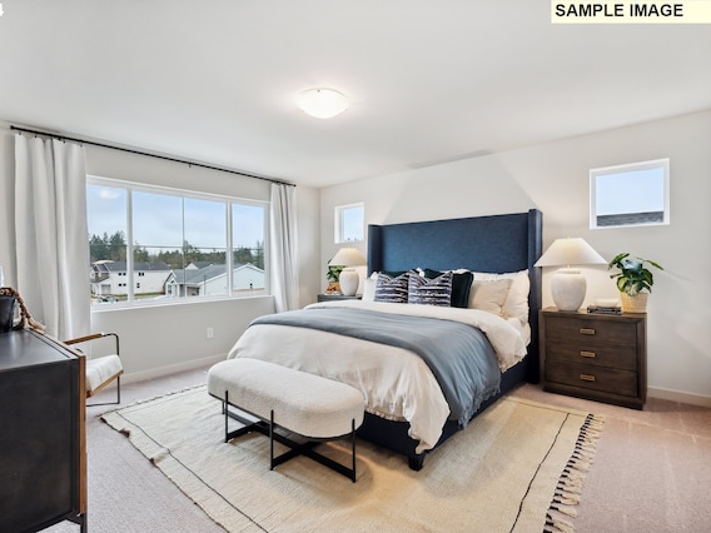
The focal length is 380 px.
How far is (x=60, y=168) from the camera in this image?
3.29 m

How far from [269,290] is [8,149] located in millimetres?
3069

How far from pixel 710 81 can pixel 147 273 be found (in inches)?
200

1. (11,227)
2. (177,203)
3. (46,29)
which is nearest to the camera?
(46,29)

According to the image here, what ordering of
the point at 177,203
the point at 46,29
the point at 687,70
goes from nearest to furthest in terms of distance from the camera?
the point at 46,29 < the point at 687,70 < the point at 177,203

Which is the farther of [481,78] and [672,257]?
[672,257]

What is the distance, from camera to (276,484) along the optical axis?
2.01 meters

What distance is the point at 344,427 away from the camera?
2.03 metres

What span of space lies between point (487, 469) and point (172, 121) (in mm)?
3433

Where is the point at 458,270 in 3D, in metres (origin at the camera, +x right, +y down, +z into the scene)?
(1.12, 0.05, 4.16)

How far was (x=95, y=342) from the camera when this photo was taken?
357 cm

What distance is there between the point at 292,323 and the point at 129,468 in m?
1.35

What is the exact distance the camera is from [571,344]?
329 centimetres

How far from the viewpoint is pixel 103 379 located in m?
2.79

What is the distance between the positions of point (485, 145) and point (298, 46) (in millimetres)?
2459

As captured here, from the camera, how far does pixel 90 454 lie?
2.30m

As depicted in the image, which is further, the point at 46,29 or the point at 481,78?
the point at 481,78

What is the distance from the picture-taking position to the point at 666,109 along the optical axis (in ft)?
10.1

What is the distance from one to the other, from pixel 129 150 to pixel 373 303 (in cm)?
296

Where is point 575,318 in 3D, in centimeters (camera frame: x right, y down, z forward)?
(187, 44, 326)

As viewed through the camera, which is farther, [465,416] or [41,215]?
[41,215]

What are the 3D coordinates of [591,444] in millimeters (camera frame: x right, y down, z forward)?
(1497, 1134, 2439)

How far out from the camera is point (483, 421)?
2.80m
